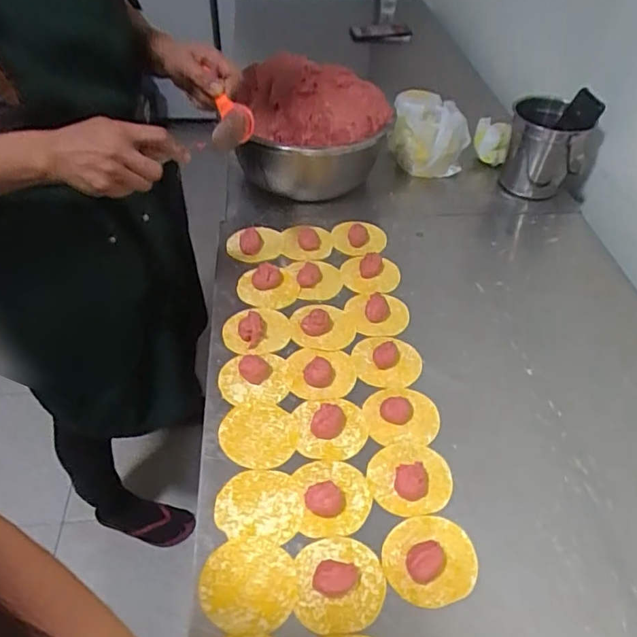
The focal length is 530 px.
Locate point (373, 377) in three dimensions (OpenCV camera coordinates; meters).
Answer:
(0.066, 0.071, 0.644)

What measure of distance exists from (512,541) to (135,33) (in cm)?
75.7

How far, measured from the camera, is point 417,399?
62.9cm

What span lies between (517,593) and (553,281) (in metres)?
0.445

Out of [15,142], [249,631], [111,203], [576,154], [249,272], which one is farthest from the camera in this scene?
[576,154]

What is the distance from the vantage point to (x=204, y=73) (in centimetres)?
67.2

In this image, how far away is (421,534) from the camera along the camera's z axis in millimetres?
514

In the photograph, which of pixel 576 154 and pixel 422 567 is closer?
pixel 422 567

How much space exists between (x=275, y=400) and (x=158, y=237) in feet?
1.045

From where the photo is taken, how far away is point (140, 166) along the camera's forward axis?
56.6 centimetres

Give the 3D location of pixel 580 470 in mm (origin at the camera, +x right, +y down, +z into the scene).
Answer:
(279, 161, 567)

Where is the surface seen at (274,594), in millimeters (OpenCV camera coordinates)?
(-39, 245, 475)

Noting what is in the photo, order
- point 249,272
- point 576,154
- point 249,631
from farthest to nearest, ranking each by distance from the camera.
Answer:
point 576,154
point 249,272
point 249,631

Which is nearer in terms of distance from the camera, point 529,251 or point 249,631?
point 249,631

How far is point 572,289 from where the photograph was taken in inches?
29.69

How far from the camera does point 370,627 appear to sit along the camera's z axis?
1.505 feet

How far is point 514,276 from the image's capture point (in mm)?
775

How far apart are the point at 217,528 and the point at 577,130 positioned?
772 millimetres

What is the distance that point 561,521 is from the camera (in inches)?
20.53

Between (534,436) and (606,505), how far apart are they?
96 millimetres

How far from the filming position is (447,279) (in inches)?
31.09

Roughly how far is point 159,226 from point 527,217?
59.1 centimetres

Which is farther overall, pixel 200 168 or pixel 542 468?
pixel 200 168
